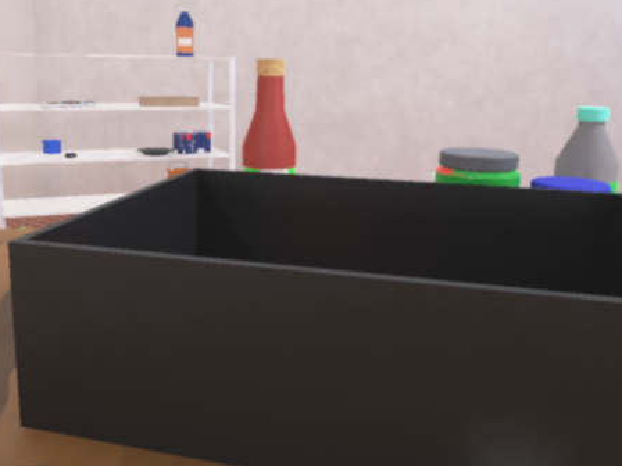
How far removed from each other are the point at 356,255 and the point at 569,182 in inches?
8.67

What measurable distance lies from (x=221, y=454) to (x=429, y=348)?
0.445 feet

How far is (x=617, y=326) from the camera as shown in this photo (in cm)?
30.8

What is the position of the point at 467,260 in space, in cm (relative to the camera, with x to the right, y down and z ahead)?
(14.4, 2.5, 61.1)

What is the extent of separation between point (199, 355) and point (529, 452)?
176 mm

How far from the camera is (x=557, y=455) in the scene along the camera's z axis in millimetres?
329

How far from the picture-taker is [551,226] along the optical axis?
23.21 inches

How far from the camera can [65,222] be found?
0.412m

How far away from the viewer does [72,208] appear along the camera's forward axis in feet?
7.128

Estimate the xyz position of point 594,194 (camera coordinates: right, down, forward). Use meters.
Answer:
(0.245, -0.034, 0.576)

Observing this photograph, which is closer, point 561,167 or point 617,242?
point 617,242

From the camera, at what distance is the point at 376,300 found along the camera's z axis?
328 millimetres

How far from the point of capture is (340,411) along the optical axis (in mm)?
347

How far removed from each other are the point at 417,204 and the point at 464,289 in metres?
0.296

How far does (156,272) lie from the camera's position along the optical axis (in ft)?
1.144

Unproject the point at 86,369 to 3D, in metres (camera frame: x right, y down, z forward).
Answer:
(-0.133, 0.081, 0.373)

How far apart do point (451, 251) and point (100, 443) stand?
36.1 centimetres

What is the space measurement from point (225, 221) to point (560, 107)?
8.025 ft

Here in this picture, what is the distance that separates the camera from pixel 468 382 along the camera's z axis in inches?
12.95
